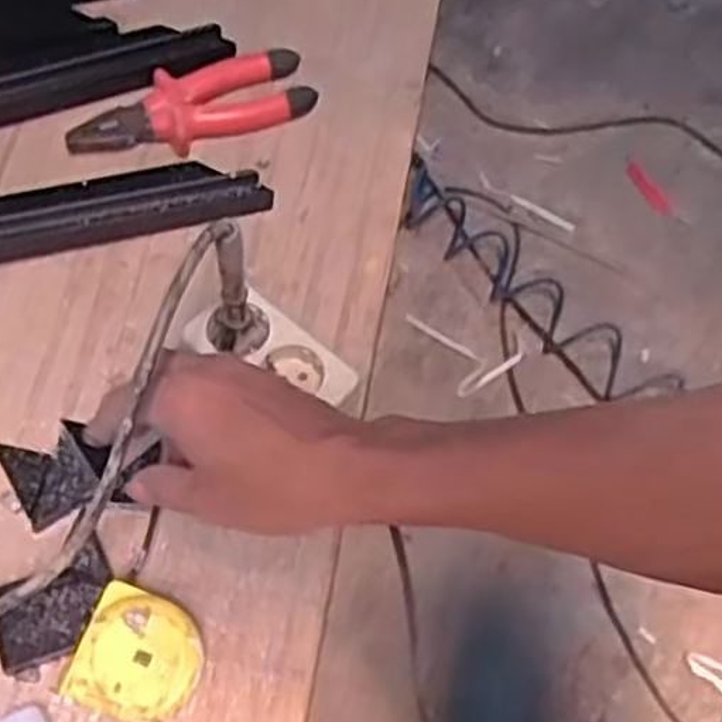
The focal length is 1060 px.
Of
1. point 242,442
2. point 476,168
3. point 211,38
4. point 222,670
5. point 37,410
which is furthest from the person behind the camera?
point 476,168

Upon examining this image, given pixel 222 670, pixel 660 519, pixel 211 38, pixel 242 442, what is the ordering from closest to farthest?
pixel 660 519, pixel 242 442, pixel 222 670, pixel 211 38

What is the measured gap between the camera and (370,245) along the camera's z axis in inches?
27.71

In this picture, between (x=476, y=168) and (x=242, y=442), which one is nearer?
(x=242, y=442)

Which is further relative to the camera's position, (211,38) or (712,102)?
(712,102)

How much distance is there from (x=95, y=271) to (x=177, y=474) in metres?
0.228

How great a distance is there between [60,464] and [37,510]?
0.099 feet

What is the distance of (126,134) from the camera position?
2.371ft

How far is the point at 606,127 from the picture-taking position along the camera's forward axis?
1.790 metres

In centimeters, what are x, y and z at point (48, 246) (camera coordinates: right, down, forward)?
(-20.5, -7.5, 68.4)

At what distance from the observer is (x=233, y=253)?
0.542 metres

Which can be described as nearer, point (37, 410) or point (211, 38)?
point (37, 410)

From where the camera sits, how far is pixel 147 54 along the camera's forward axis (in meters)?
0.749

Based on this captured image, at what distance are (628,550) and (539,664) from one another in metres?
1.000

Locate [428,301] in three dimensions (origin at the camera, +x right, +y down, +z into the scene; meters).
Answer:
(0.102, -0.090, 1.627)

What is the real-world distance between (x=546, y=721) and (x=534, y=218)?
76.1cm

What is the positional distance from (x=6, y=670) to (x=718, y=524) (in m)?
0.369

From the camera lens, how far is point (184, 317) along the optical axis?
65.2 cm

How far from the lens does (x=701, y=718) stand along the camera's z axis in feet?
4.565

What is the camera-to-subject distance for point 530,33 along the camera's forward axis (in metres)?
1.904

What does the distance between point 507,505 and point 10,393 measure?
343 millimetres

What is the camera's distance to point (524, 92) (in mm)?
1832

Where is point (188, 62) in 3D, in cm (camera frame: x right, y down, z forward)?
(-12.4, -21.4, 75.2)
